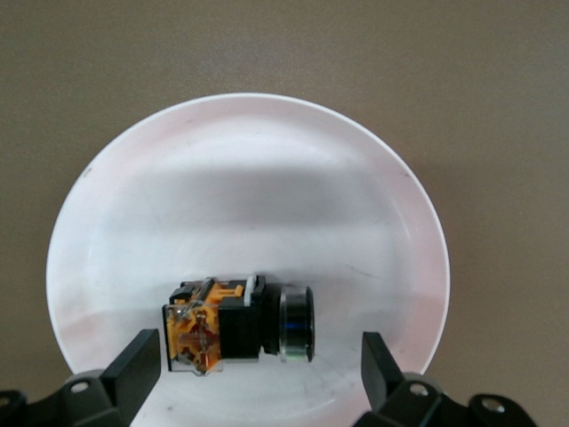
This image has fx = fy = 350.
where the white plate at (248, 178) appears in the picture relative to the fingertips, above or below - above
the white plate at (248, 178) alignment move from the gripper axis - left by 0.3 inches and up by 3.0 inches
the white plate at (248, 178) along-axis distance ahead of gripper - 0.4 inches
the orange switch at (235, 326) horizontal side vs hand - left
